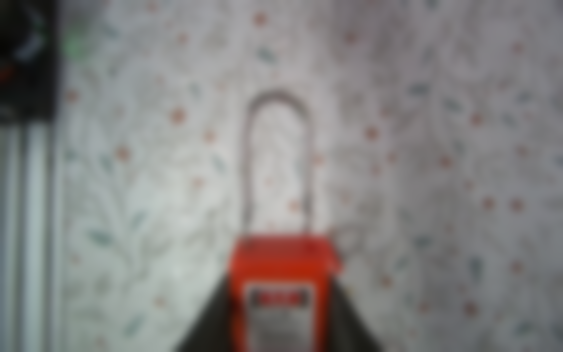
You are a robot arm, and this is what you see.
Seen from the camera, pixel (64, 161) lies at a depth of 23.4cm.
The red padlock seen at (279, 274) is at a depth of 7.3cm.
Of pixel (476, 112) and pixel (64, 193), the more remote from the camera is pixel (476, 112).
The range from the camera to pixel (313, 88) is 26.2cm.
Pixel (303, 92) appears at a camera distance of 26.1cm.
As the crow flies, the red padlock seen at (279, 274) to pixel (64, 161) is 30.5cm.
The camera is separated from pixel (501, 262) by 25.3cm.
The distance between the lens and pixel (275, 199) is 24.4cm.
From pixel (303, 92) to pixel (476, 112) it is 24.3cm.
